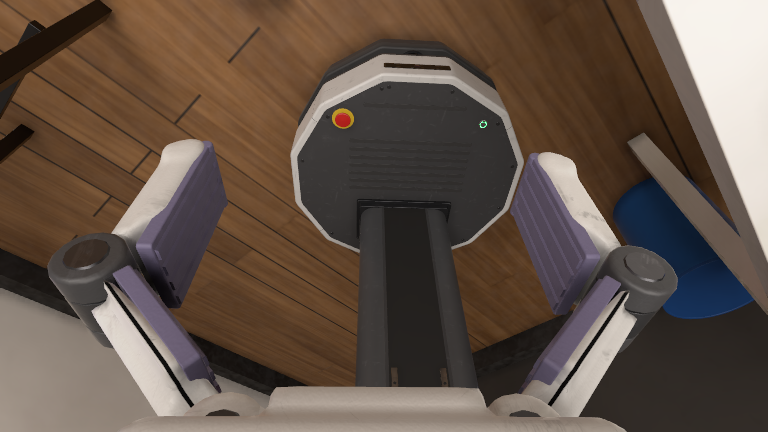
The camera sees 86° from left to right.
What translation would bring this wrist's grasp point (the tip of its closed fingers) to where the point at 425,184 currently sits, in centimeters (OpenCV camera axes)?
(10.5, -6.4, 88.4)

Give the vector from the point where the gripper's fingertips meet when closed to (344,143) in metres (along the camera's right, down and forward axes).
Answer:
(-0.085, -0.150, 0.802)

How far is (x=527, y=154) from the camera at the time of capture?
50.04 inches

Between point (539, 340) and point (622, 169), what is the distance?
0.882 meters

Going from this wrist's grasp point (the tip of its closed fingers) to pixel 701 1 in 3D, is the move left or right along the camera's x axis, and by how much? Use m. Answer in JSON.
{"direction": "right", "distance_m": 0.203}

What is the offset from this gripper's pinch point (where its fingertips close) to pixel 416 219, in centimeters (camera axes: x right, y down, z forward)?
(8.3, 2.1, 88.0)

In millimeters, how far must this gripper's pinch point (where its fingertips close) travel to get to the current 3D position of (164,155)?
61

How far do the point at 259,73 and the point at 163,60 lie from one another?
0.239m

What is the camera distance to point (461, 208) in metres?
1.074

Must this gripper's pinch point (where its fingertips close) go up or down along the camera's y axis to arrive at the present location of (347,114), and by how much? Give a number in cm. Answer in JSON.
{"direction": "up", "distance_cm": 20.2}

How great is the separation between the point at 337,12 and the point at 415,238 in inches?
22.32

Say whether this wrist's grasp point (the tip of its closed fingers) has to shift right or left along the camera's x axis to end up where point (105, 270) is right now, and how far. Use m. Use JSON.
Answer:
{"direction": "left", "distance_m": 0.054}

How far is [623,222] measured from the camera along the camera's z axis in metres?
1.367

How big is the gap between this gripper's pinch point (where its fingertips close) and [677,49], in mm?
278

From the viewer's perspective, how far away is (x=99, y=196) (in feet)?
4.430

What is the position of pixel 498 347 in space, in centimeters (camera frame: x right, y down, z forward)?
(54.2, 62.2, 197.0)

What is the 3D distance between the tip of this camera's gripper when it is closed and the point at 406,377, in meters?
0.647

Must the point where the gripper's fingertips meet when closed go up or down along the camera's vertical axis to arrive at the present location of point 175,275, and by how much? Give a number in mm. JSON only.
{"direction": "down", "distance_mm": 28}

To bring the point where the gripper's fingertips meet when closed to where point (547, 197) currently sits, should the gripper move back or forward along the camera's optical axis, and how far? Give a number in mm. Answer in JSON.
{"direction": "back", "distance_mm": 19}

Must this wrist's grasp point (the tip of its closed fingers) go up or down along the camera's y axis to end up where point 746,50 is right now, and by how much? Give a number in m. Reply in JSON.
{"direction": "up", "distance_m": 0.100}
